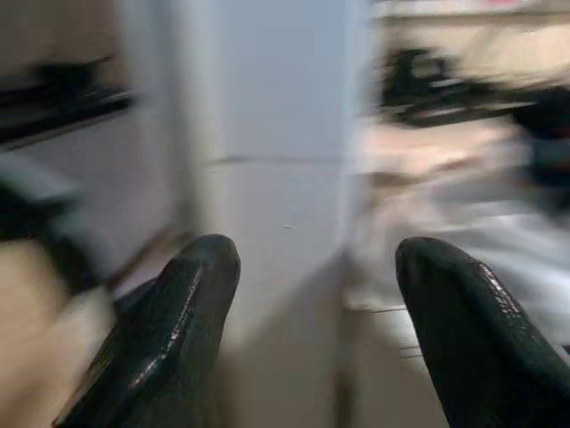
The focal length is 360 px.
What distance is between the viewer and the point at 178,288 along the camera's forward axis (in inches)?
2.72

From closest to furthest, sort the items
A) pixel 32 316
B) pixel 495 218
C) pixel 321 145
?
pixel 32 316 < pixel 495 218 < pixel 321 145

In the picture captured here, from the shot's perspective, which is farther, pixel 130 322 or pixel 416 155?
pixel 416 155

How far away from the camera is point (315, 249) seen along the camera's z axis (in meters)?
0.351

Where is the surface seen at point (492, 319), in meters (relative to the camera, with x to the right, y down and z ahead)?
(0.035, 0.018, 0.063)

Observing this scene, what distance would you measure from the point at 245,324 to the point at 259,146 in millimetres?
206

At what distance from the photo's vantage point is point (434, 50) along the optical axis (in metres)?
0.856

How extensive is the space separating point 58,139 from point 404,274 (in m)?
1.088

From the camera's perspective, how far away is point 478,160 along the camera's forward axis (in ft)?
1.092

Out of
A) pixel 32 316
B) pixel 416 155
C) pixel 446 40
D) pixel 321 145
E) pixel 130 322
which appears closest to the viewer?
pixel 130 322

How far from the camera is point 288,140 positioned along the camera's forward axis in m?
0.304

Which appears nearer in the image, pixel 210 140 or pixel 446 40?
pixel 210 140

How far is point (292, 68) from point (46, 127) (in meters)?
0.906

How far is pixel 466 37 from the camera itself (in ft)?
2.762

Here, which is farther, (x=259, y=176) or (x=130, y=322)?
(x=259, y=176)

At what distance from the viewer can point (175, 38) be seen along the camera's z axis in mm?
268

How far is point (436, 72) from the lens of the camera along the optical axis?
81.7cm

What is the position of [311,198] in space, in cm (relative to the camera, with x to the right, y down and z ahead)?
(1.9, -1.8, 32.7)

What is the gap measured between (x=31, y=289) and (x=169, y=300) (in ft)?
0.695

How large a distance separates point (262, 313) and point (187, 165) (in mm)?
180

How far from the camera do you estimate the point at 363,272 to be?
12.17 inches

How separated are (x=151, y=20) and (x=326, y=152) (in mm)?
167

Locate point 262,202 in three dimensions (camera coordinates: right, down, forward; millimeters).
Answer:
(-26, -15, 334)
